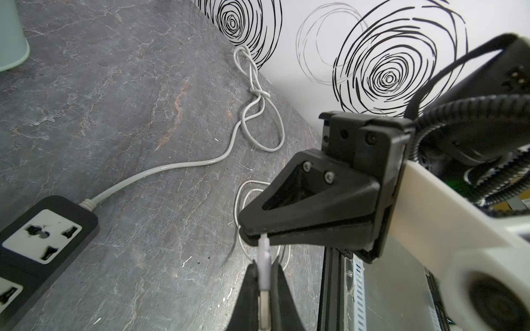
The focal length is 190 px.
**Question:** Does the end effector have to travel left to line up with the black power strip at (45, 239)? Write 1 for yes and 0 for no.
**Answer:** 1

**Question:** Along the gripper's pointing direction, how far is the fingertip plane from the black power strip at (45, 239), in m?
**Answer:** Approx. 0.055 metres.

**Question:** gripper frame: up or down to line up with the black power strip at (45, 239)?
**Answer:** Down.

